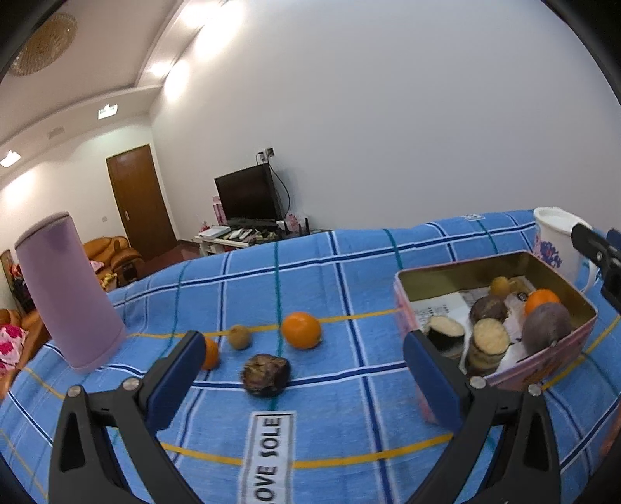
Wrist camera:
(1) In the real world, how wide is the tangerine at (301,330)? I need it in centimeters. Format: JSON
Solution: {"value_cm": 4.2}
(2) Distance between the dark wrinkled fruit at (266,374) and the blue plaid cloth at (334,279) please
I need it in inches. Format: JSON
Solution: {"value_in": 5.9}
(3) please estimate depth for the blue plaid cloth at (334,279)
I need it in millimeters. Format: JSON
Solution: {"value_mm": 291}
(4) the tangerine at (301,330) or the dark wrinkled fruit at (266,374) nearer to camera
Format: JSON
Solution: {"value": "dark wrinkled fruit"}
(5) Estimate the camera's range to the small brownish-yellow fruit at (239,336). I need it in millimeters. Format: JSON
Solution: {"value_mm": 246}
